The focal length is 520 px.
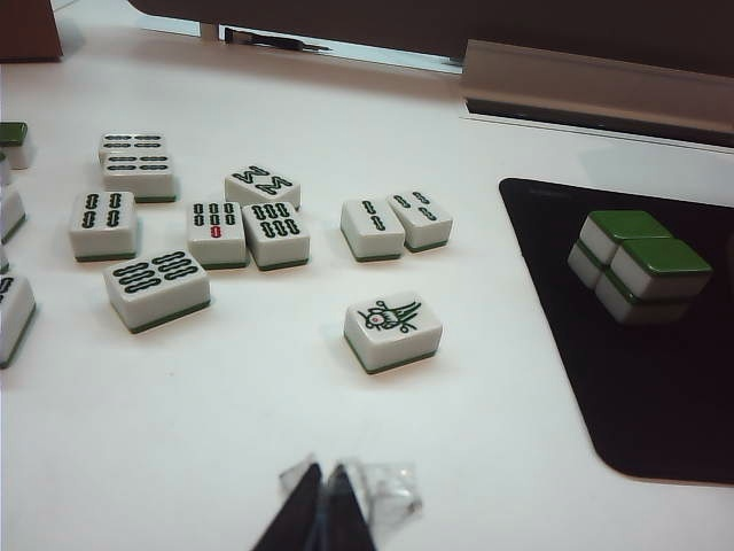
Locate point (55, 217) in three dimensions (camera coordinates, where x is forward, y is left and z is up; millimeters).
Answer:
(336, 206, 38)

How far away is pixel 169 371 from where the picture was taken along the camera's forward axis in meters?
0.252

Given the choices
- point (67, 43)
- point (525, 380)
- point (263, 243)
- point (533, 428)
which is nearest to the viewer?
point (533, 428)

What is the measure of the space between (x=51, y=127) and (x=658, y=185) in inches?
21.41

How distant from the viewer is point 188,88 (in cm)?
53.4

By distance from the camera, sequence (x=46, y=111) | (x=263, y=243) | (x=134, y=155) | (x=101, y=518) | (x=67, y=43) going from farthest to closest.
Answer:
1. (x=67, y=43)
2. (x=46, y=111)
3. (x=134, y=155)
4. (x=263, y=243)
5. (x=101, y=518)

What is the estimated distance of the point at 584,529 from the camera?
218mm

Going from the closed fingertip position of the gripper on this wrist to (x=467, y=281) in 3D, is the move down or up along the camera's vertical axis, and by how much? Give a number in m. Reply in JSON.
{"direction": "up", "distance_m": 0.035}

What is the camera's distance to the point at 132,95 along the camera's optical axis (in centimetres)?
50.2

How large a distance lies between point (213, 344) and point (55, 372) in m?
0.071

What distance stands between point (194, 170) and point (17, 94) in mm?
209

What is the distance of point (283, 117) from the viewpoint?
0.509m

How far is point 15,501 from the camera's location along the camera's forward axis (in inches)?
7.69

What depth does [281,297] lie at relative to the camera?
0.999 feet

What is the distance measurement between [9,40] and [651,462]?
641 mm

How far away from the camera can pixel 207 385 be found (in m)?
0.249

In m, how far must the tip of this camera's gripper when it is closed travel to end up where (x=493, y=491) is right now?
0.154

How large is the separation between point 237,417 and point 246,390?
0.61 inches

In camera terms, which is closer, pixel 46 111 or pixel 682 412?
pixel 682 412

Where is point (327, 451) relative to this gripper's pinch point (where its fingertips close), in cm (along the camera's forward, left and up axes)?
(13.5, 1.2, -3.9)

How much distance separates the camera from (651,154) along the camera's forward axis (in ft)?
1.848

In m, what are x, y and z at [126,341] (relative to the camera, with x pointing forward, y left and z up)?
(0.263, 0.126, -0.032)

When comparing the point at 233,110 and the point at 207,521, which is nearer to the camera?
the point at 207,521

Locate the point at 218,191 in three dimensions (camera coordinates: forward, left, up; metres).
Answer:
(0.387, 0.118, 0.064)

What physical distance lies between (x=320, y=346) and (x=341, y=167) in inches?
8.37

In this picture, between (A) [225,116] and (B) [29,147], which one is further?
(A) [225,116]

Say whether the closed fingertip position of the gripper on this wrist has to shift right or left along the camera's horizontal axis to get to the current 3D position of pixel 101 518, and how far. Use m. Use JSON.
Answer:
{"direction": "left", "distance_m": 0.094}
